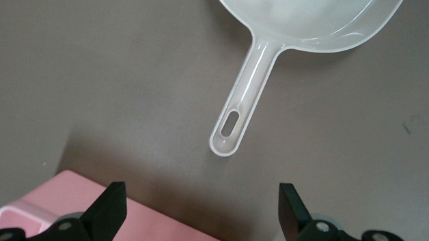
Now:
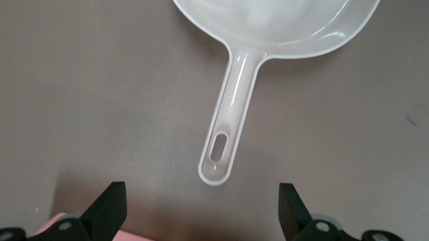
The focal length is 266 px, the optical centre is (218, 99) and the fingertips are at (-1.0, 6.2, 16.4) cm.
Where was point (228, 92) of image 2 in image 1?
[246, 75]
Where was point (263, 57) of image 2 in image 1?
[282, 47]
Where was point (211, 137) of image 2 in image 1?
[225, 113]
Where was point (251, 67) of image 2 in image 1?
[269, 55]
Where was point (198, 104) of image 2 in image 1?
[212, 84]
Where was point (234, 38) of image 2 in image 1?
[257, 27]
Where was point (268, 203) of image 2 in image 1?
[263, 188]
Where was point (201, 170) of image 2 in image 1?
[212, 141]
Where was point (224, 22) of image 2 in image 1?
[249, 11]
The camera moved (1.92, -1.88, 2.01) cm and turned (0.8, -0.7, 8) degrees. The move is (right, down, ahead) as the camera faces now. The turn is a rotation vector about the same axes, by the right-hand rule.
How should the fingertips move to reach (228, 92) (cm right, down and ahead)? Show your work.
Same point in image 1: (246, 75)
Lens distortion: small
With the camera's turn undone = (246, 75) rotated by (-0.8, 0.7, -8) degrees = (246, 75)
Disparity in x = 246 − 228 = 18 px
Pixels from centre = 246 − 218 = 28 px
Depth = (focal length × move right − pixels from centre × move ahead) ÷ disparity = (266 × 1.92 − 28 × 2.01) ÷ 18 = (510.72 − 56.28) ÷ 18 = 454.44 ÷ 18 = 25.2 cm
Right of the camera = (x − centre x) × depth ÷ focal length = (228 − 218) × 25.2 ÷ 266 = 0.9 cm
Down from the camera = (y − centre y) × depth ÷ focal length = (92 − 99) × 25.2 ÷ 266 = -0.7 cm
From the fingertips = (right, down, depth) − fingertips = (0.9, -0.7, 25.2) − (-1.0, 6.2, 16.4) = (1.9, -6.9, 8.8) cm
Between the fingers? no
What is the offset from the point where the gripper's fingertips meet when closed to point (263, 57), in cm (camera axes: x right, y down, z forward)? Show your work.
Same point in image 1: (282, 47)
Lens distortion: small
With the camera's turn undone = (282, 47) rotated by (-0.8, 0.7, -8) degrees = (278, 42)
Disparity in x = 278 − 263 = 15 px
Pixels from centre = 278 − 218 = 60 px
Depth = (focal length × move right − pixels from centre × move ahead) ÷ disparity = (266 × 1.92 − 60 × 2.01) ÷ 15 = (510.72 − 120.6) ÷ 15 = 390.12 ÷ 15 = 26.0 cm
Right of the camera = (x − centre x) × depth ÷ focal length = (263 − 218) × 26.0 ÷ 266 = 4.4 cm
Down from the camera = (y − centre y) × depth ÷ focal length = (57 − 99) × 26.0 ÷ 266 = -4.1 cm
From the fingertips = (right, down, depth) − fingertips = (4.4, -4.1, 26.0) − (-1.0, 6.2, 16.4) = (5.4, -10.3, 9.6) cm
Between the fingers? no
